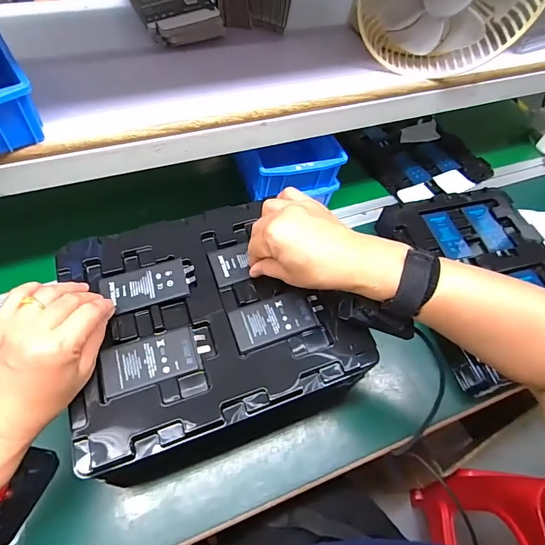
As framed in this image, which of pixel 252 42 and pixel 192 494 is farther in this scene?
pixel 252 42

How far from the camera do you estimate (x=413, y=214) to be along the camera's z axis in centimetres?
60.0

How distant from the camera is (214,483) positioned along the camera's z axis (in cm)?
44.1

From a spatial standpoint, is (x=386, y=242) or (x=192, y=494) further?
(x=192, y=494)

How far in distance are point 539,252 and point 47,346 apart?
63.9cm

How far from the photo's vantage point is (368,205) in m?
0.680

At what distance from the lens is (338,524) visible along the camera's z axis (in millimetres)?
505

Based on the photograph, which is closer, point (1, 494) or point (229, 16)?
point (1, 494)

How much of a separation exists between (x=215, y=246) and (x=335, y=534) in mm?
370

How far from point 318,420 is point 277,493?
0.290 ft

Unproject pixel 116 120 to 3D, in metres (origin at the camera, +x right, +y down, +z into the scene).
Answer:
(-0.173, -0.169, 0.411)

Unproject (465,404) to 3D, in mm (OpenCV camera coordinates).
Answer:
(241, 162, 515)

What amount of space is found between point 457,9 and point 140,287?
45.5cm

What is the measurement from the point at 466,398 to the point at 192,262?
38.5 cm

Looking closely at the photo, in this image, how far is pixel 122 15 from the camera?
0.453 metres

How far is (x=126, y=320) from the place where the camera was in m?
0.394

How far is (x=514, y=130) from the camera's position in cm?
84.4

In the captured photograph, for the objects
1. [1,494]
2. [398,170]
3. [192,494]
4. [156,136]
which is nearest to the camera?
[1,494]

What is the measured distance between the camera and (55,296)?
0.323 m

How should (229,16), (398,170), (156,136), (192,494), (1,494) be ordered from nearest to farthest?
1. (1,494)
2. (156,136)
3. (192,494)
4. (229,16)
5. (398,170)

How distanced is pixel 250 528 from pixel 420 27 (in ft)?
2.298

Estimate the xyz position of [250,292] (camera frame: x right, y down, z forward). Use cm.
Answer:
(-2.3, 1.9, 41.0)

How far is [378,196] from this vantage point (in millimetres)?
692
